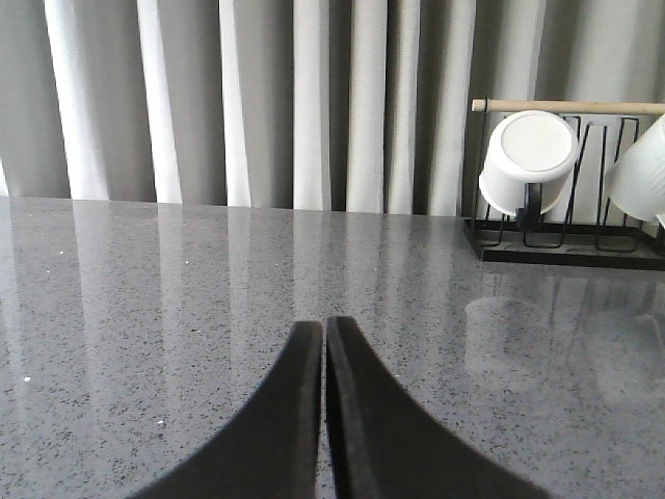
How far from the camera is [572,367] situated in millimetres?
380

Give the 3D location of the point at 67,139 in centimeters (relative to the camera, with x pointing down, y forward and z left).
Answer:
(-13.9, 82.4, 42.7)

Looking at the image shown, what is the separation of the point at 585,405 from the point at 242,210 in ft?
1.850

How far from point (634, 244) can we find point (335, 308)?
41.8cm

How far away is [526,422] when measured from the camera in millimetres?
318

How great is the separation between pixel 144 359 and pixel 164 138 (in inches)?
19.63

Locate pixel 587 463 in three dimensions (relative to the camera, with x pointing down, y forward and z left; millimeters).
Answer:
(131, 284, -141)

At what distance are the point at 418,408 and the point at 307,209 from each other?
0.737 m

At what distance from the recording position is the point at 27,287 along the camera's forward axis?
0.498 meters

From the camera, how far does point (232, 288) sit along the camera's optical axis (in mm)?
503

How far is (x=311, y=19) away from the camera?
2.419 feet

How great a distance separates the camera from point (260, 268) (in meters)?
0.557

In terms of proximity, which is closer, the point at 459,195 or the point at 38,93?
the point at 459,195

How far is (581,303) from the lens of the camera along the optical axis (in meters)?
0.490

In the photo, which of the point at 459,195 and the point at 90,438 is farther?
the point at 459,195

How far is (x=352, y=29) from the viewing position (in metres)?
0.748

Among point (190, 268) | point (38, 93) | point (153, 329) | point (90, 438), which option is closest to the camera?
point (90, 438)

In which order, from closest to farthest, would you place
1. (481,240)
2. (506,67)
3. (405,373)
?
(405,373)
(481,240)
(506,67)

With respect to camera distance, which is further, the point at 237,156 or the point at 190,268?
the point at 237,156

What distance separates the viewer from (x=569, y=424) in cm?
31.6

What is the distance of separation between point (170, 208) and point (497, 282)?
1.650 ft

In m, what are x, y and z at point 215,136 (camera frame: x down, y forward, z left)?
(-0.146, 0.830, 0.191)

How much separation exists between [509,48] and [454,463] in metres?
0.750
